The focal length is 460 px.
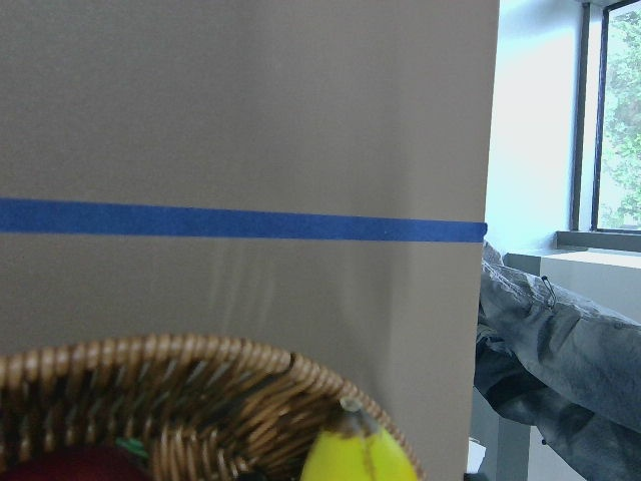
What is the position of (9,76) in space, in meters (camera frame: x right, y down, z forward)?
(-0.090, -0.047, 0.133)

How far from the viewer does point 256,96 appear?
0.169 m

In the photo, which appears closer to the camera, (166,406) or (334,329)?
(166,406)

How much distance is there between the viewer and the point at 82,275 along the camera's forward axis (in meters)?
0.146

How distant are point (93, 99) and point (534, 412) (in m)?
1.239

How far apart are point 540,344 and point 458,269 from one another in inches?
37.03

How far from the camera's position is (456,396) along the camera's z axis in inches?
9.07

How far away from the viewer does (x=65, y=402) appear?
4.80 inches

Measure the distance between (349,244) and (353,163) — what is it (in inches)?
1.31

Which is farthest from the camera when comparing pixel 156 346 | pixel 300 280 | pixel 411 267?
pixel 411 267

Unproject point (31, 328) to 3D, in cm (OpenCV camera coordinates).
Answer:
(-8.8, 2.7, 14.0)

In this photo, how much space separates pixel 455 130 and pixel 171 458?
180 millimetres

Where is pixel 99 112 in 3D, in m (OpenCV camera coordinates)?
(-0.069, -0.040, 0.145)

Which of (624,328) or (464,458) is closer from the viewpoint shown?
(464,458)

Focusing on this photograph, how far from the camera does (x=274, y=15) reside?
0.171 metres

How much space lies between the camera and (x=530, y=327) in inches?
41.53

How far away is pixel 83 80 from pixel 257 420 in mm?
122

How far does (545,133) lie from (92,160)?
1571 millimetres

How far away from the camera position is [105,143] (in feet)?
0.480

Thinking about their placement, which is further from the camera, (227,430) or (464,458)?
(464,458)

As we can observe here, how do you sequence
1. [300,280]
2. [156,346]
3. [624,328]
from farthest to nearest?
[624,328] > [300,280] > [156,346]

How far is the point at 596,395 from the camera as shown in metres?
0.936

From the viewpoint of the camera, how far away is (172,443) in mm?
156
